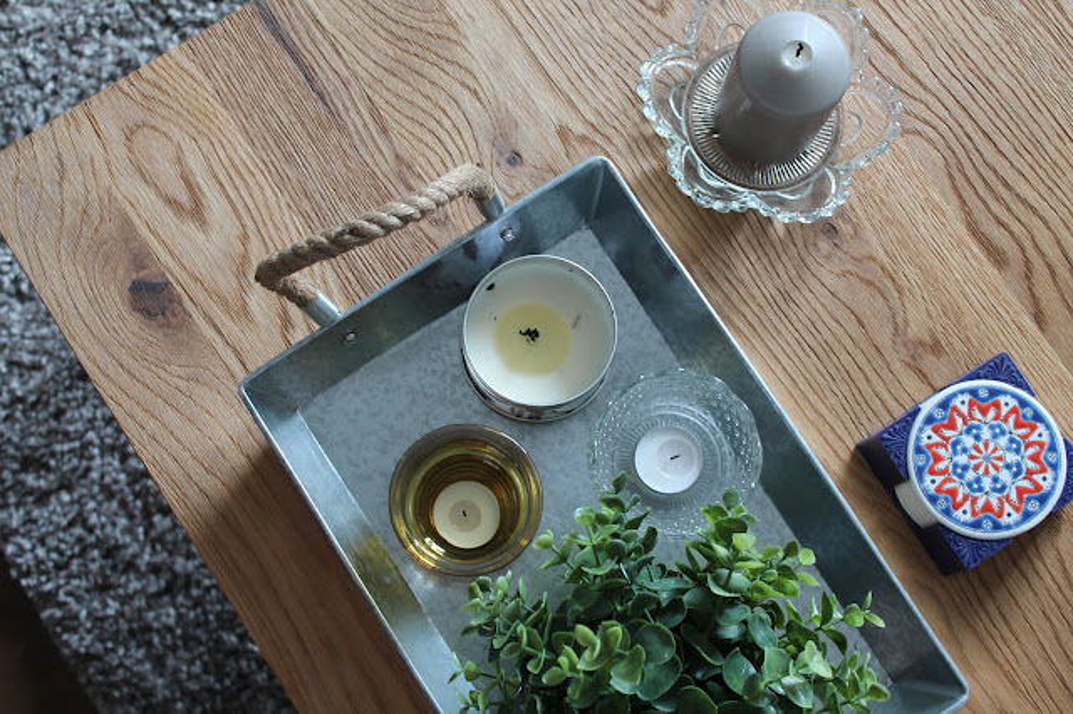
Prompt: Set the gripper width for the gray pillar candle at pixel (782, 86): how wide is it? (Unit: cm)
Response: 5.7

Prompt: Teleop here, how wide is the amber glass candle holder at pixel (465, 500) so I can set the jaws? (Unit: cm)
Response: 8.3

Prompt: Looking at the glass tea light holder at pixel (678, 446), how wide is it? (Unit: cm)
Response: 9.5

